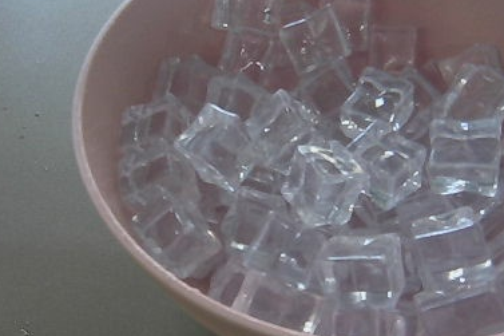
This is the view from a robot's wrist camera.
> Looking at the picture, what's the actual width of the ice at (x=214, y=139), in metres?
0.028 metres or so.
